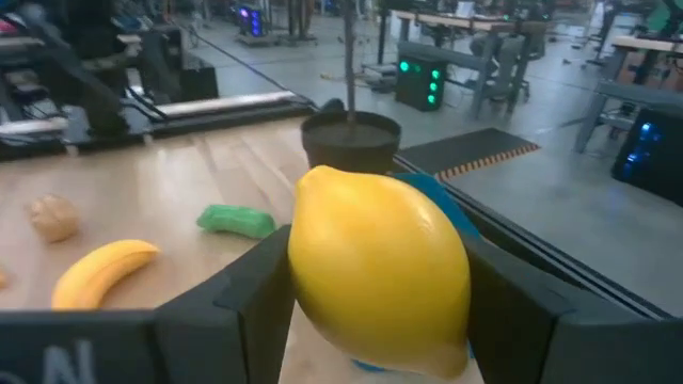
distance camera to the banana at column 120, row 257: 313 millimetres
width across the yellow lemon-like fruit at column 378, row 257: 43 millimetres
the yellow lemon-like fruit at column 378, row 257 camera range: 77 millimetres
